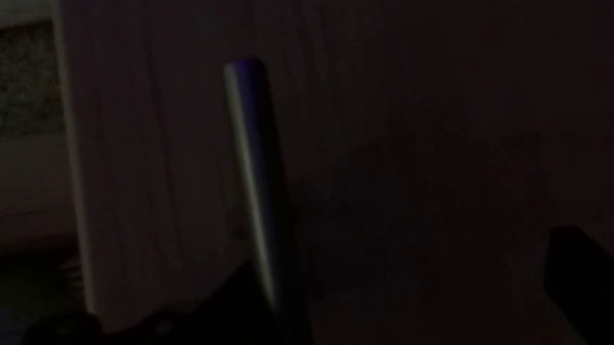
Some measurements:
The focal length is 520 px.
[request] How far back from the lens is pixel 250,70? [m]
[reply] 0.135 metres.
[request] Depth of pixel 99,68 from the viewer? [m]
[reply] 0.177 metres.
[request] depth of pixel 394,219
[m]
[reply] 0.198 metres.
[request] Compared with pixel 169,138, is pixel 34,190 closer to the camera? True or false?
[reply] False.
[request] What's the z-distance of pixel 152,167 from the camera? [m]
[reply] 0.174 metres.
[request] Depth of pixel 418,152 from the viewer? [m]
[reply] 0.210 metres.
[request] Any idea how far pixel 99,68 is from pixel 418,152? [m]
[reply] 0.122 metres.
